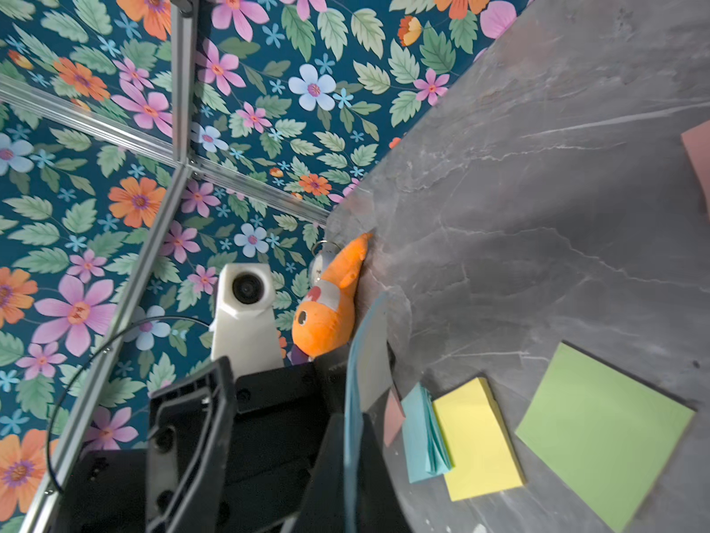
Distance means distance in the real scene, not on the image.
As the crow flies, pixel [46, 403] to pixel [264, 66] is 669 mm.
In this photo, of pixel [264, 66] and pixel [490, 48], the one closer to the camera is pixel [490, 48].
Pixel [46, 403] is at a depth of 507 mm.
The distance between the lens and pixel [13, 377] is 489 mm.
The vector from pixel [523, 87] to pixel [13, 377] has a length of 867 mm.
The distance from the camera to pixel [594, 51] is 276 mm.
